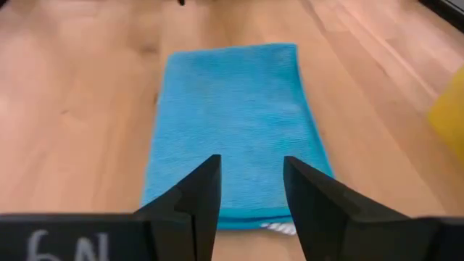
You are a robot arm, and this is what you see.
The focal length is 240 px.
fingertips to the towel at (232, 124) under 250 mm? Answer yes or no.
Answer: yes
